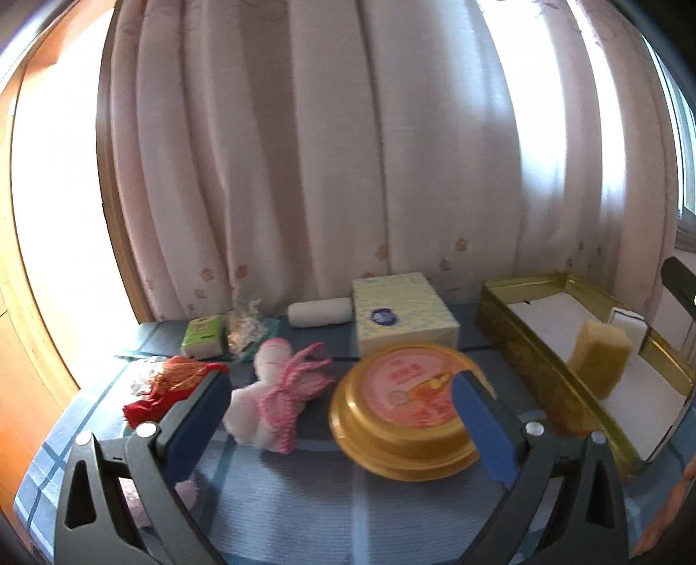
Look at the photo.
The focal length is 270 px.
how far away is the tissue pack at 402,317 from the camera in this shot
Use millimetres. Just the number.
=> 242
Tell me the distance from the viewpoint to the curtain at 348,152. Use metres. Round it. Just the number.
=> 0.26
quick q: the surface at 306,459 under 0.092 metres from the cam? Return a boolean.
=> false
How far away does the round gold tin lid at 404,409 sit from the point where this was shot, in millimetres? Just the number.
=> 150
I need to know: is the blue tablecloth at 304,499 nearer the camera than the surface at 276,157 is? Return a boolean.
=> true
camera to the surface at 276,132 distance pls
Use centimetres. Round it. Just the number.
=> 26
